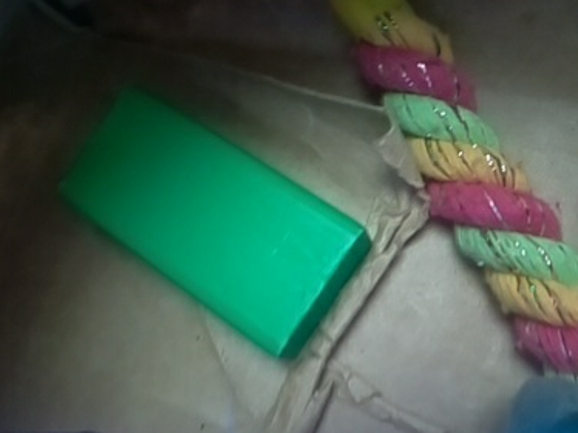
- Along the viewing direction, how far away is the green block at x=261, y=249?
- It's about 9.8 centimetres away.
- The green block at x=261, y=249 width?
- About 2.9 centimetres.
